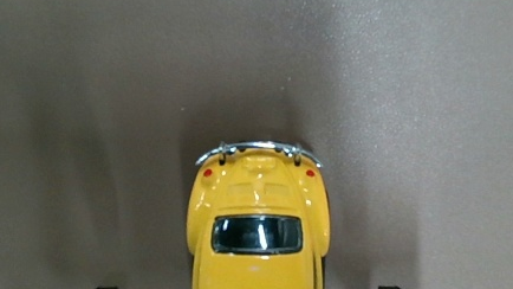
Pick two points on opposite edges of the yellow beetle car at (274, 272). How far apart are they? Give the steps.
Real size ≈ 3.7 cm
Edges: (193, 272), (323, 272)
Apparent size = 323 - 193 = 130 px
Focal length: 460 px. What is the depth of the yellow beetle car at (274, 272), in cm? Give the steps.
Depth = focal length * real size / apparent size = 460 * 3.7 / 130 = 13.1 cm
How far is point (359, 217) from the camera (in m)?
0.158
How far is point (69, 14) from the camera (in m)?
0.147
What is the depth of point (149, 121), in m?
0.153
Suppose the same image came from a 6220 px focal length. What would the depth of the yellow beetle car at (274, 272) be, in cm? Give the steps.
Depth = focal length * real size / apparent size = 6220 * 3.7 / 130 = 177.0 cm
